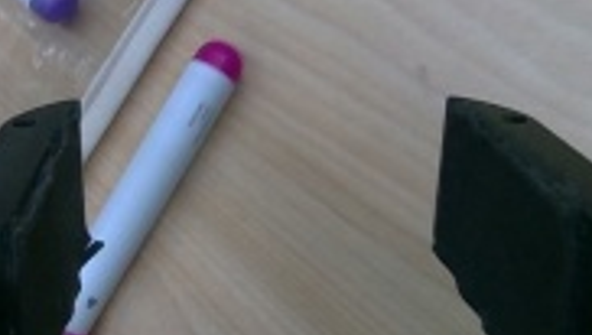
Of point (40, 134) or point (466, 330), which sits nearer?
point (40, 134)

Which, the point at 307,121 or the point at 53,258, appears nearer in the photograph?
the point at 53,258

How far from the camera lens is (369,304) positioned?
0.199 metres

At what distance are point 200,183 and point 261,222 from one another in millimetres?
21

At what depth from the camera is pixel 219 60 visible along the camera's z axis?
198 millimetres

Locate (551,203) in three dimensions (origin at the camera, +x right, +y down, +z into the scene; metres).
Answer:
(0.026, 0.004, 0.079)

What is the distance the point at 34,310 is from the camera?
7.4 centimetres

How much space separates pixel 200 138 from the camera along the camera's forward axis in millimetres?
197

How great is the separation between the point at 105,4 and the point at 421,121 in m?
0.101

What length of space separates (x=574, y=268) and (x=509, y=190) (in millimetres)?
14

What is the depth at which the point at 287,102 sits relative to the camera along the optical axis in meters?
0.208

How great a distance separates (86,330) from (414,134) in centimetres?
10.6

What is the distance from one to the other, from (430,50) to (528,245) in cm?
13.3

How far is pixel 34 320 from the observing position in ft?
0.242

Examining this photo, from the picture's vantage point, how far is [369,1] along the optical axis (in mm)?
212

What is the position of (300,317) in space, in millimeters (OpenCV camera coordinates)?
(1, 40, 199)

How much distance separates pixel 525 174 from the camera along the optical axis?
8.4 cm

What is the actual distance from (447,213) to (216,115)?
0.104 meters

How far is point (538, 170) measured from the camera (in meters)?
0.083

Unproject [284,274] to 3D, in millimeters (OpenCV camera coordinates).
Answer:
(-4, 29, 201)

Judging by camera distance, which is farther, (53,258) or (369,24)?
(369,24)
